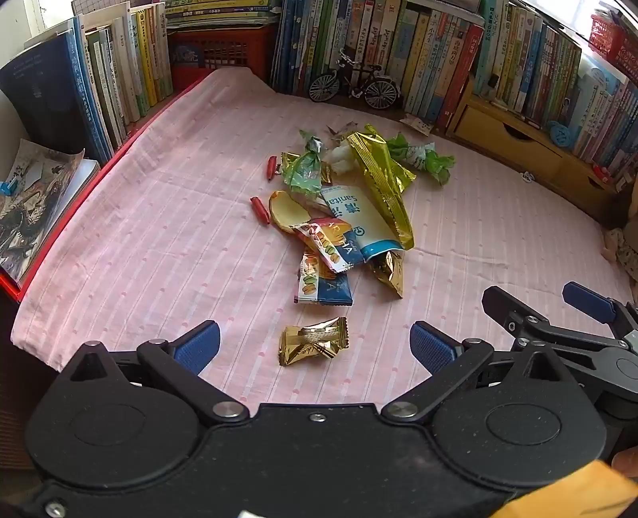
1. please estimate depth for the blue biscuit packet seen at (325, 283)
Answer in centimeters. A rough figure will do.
29 cm
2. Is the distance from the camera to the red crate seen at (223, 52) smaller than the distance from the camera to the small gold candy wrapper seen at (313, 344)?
No
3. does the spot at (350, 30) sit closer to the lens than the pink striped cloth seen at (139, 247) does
No
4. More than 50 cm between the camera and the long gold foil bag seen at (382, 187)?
No
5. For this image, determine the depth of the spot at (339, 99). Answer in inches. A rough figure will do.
21 in
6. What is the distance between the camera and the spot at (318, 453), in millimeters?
48 mm
